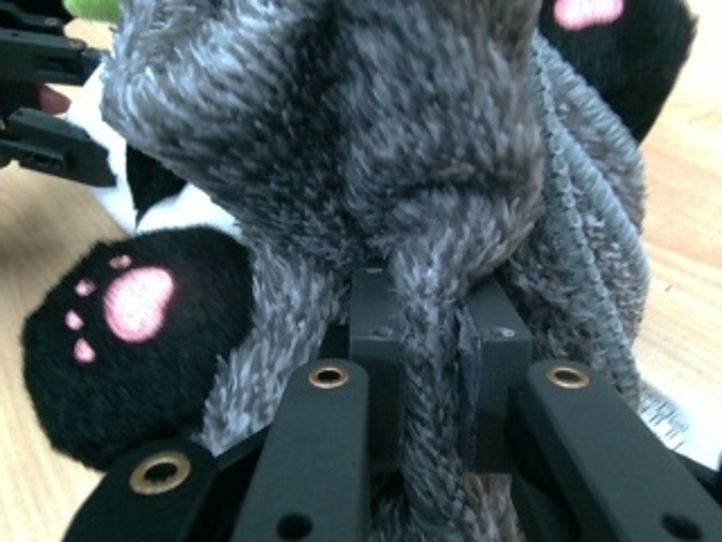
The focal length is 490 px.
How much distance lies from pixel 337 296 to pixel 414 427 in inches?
1.21

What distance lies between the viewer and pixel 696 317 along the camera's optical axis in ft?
0.558

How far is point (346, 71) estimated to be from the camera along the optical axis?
9.7 centimetres

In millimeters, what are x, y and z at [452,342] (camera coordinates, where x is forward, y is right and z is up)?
(84, 16, -12)

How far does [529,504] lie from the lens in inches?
2.59

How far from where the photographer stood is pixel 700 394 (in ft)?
0.516

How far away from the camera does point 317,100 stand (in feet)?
0.330

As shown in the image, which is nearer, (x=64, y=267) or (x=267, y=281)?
(x=267, y=281)

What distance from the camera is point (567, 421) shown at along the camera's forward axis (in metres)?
0.061

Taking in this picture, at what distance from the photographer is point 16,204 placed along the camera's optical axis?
0.335 metres

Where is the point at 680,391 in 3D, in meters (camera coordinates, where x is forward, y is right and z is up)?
(0.159, 0.107, -0.040)

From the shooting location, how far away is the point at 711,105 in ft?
0.701

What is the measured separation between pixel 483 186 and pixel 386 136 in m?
0.018

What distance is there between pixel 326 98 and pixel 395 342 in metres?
0.054

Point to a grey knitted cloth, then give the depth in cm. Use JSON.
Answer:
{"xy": [353, 136], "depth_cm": 8.4}

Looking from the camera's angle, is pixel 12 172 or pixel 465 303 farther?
pixel 12 172

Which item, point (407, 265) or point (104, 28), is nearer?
point (407, 265)
